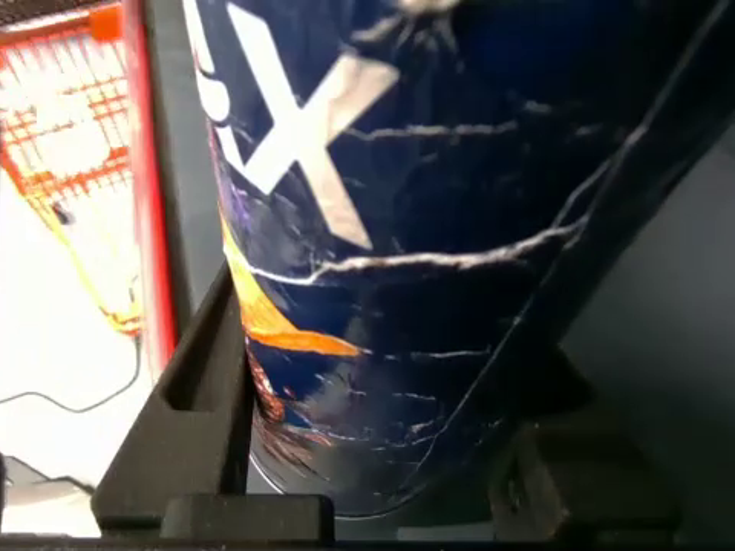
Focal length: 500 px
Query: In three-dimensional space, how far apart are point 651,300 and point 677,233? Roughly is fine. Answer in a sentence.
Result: I get 5 cm.
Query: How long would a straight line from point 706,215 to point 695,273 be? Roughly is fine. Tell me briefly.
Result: Somewhere around 4 cm.
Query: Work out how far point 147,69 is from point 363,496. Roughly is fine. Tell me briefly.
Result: Around 30 cm.
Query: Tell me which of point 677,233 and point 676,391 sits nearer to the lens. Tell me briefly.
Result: Point 676,391, it seems.
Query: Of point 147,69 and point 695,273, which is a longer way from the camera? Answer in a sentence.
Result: Point 147,69 is more distant.
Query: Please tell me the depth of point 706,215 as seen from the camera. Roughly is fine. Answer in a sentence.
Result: It's about 27 cm away.
